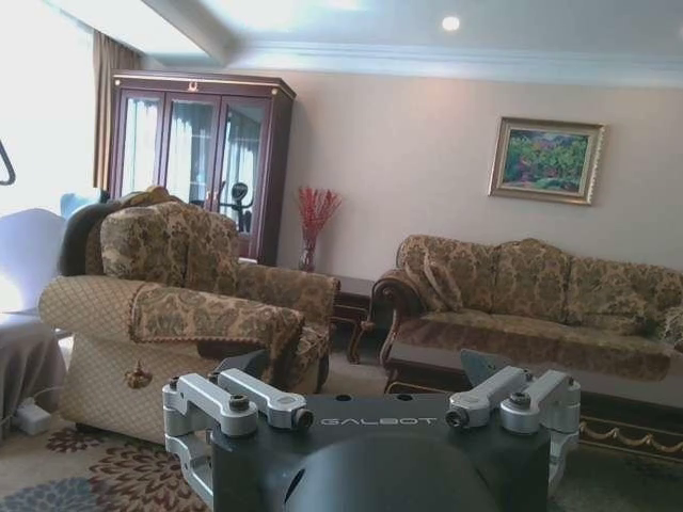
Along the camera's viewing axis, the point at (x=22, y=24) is 3.01 meters out.
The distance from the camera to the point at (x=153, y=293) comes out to 1.52 meters.
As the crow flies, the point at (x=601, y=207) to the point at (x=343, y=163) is 2.15 meters.
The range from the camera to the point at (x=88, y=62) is 3.55 meters.
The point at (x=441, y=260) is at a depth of 3.29 meters.
